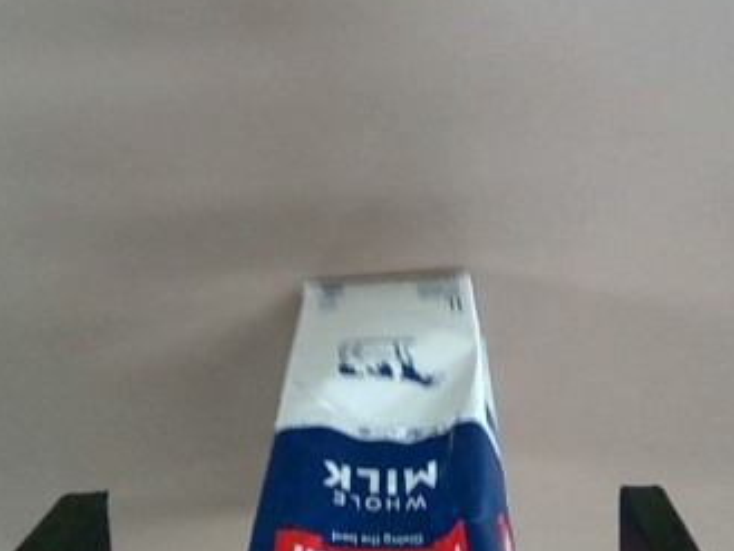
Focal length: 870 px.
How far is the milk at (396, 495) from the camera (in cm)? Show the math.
Real span ≈ 7.5 cm
Opposite edges: (259, 495), (505, 495)
Apparent span = 505 - 259 = 246 px
Distance = focal length × real span / apparent span = 870 × 7.5 / 246 = 26.5 cm
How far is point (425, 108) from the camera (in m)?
0.363
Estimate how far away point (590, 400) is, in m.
0.406
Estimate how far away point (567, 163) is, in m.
0.372
